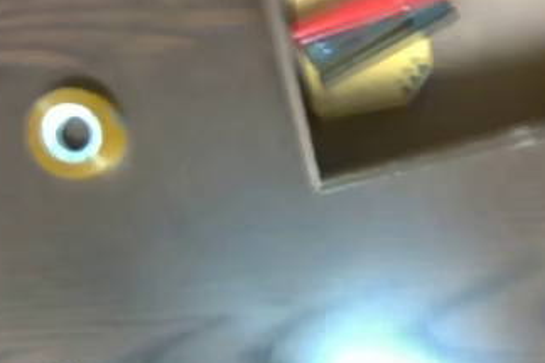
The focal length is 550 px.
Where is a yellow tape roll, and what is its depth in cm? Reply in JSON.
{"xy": [76, 130], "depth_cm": 35.5}
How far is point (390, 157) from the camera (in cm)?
36.6
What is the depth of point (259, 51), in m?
0.356
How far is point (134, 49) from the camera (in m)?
0.352
